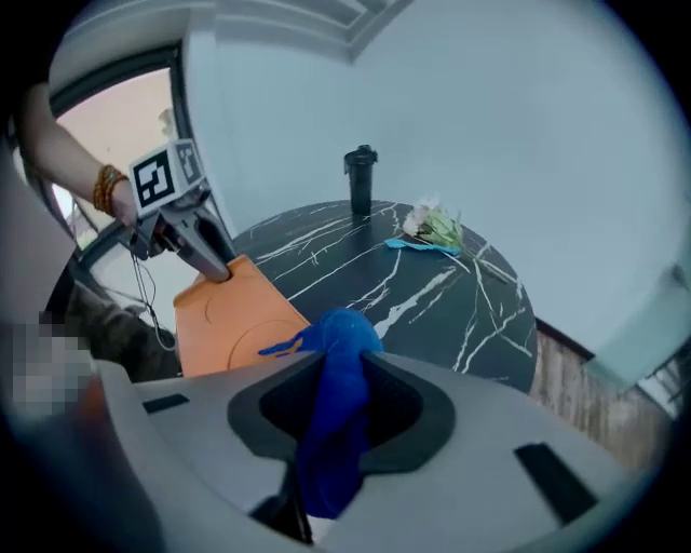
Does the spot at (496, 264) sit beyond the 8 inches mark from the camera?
Yep
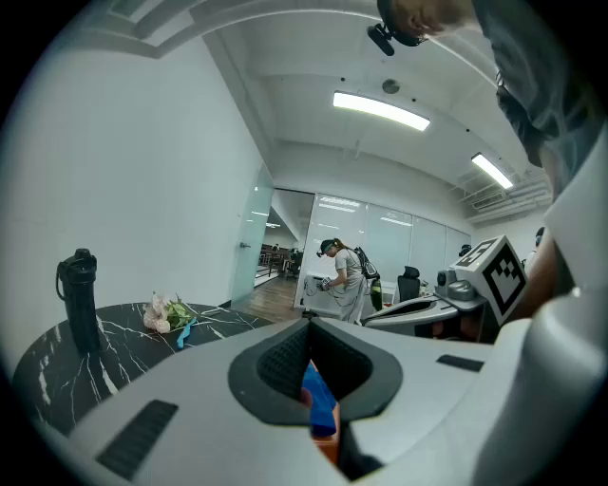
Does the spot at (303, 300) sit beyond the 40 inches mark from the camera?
Yep
